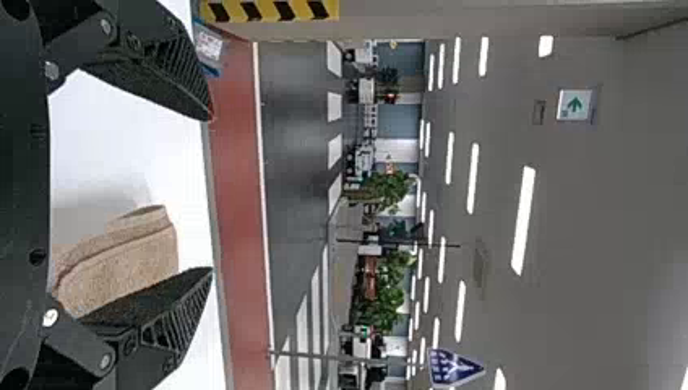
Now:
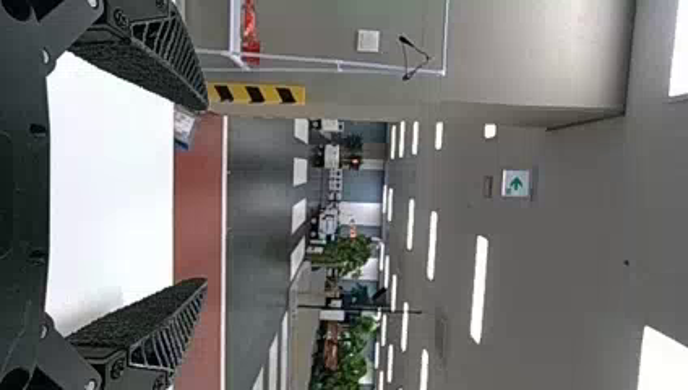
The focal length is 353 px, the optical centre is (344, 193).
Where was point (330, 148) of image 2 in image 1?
[364, 82]
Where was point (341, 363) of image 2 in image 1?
[379, 294]
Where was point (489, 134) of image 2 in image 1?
[544, 51]
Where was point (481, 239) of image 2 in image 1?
[527, 169]
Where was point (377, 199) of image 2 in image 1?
[413, 134]
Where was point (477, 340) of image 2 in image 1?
[519, 272]
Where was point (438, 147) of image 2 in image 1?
[483, 73]
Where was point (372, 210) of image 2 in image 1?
[408, 146]
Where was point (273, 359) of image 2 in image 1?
[315, 289]
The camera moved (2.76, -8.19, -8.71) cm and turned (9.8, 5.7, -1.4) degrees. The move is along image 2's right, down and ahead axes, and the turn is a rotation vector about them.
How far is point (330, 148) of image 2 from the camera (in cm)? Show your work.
Match in image 1: (364, 82)
Lens distortion: small
With the camera's turn undone = (364, 82) rotated by (-9.8, -5.7, 1.4) degrees = (331, 146)
Shift in y = 146 - 148 = -2 px, too small to triangulate
Estimated depth ≈ 1069.5 cm
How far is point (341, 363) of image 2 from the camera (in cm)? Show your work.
Match in image 1: (379, 294)
Lens distortion: small
With the camera's turn undone = (379, 294) rotated by (-9.8, -5.7, 1.4) degrees = (341, 363)
Shift in x = 341 - 341 = 0 px, too small to triangulate
Estimated depth ≈ 1027.1 cm
